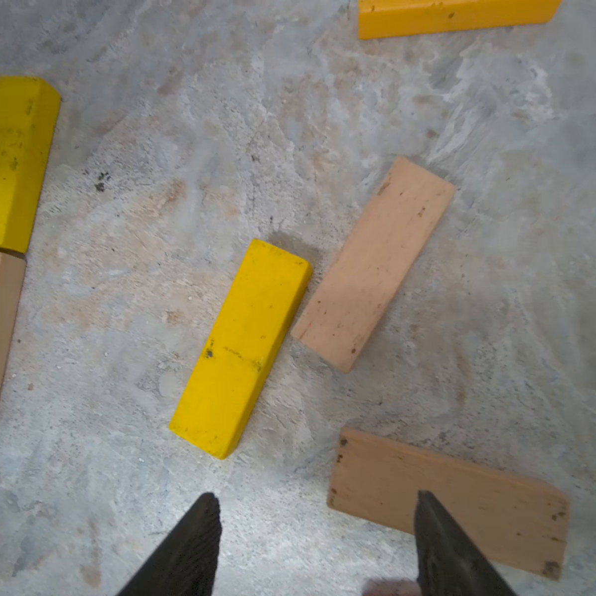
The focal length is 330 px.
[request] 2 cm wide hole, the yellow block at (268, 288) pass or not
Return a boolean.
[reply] False
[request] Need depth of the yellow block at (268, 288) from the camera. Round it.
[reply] 15 cm.
